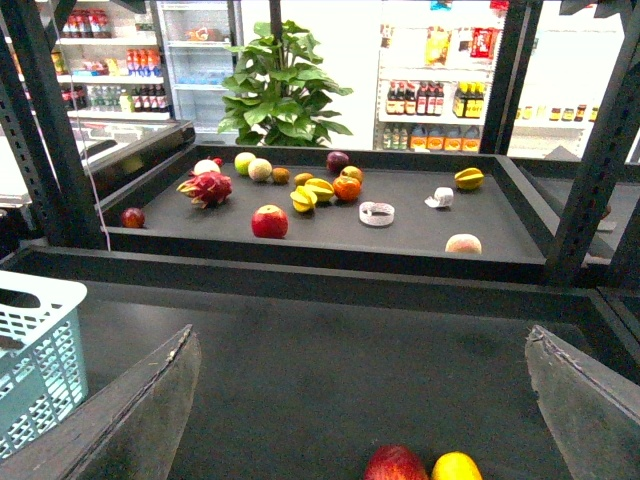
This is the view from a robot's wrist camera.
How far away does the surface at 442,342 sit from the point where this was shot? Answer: roughly 71.6 centimetres
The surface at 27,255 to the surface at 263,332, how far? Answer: roughly 56.0 centimetres
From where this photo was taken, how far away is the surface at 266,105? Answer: roughly 224.3 centimetres
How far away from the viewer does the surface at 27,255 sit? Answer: roughly 85.7 centimetres
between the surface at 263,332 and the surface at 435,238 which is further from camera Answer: the surface at 435,238
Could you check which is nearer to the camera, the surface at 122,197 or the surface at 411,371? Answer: the surface at 411,371
